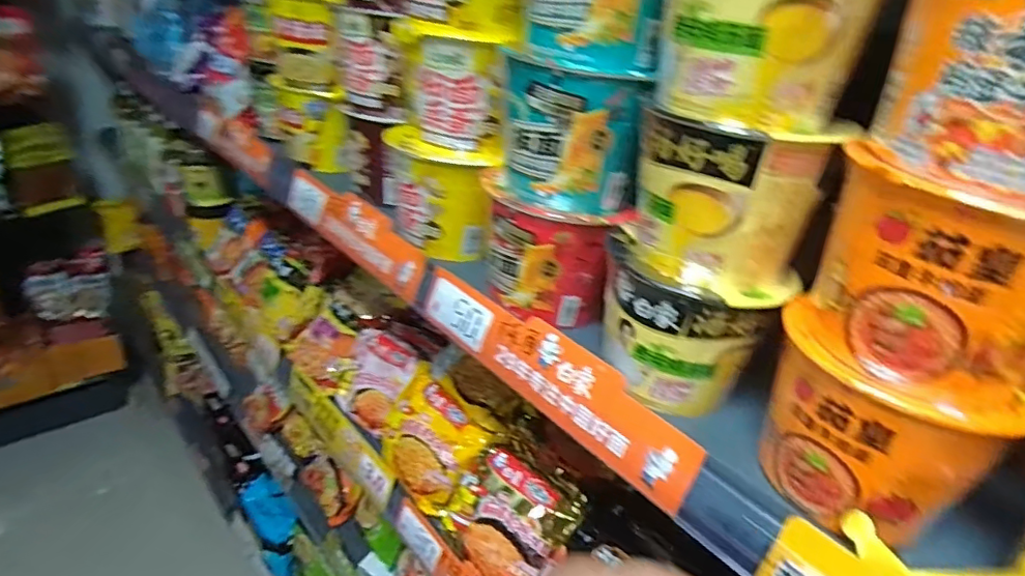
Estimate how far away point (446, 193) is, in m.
0.56
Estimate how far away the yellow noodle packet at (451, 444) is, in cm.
76.0
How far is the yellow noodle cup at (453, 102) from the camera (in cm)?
56.7
